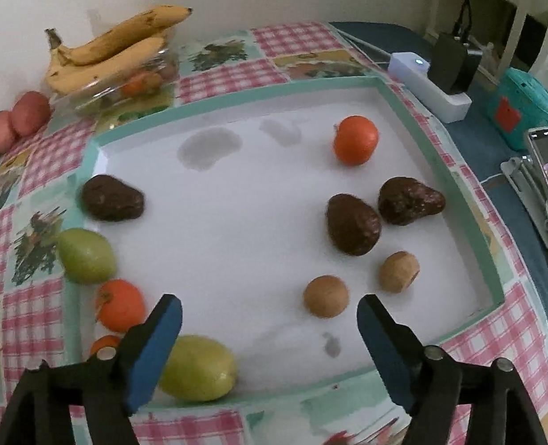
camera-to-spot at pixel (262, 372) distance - 146 millimeters
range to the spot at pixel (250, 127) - 237 millimeters
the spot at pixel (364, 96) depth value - 243 millimeters
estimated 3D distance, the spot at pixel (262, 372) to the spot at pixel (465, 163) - 258 millimeters
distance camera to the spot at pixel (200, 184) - 211 millimeters
